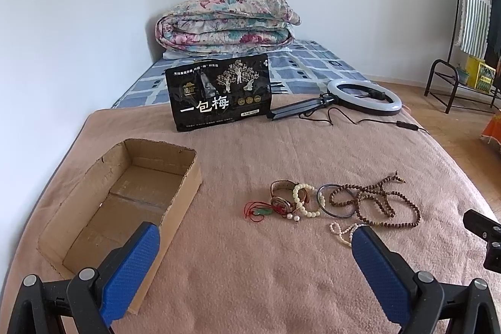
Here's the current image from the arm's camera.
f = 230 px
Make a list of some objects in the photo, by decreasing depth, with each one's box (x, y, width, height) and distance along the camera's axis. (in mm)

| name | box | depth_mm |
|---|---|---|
| white ring light | [327, 79, 75, 36] | 586 |
| black snack bag | [165, 54, 106, 77] | 495 |
| cardboard box | [38, 139, 164, 175] | 380 |
| brown bead necklace | [328, 172, 93, 56] | 357 |
| red string bracelet | [244, 201, 31, 22] | 347 |
| brown wristwatch | [270, 180, 39, 34] | 335 |
| white bead bracelet | [293, 184, 32, 34] | 329 |
| white bead bracelet | [329, 222, 33, 26] | 316 |

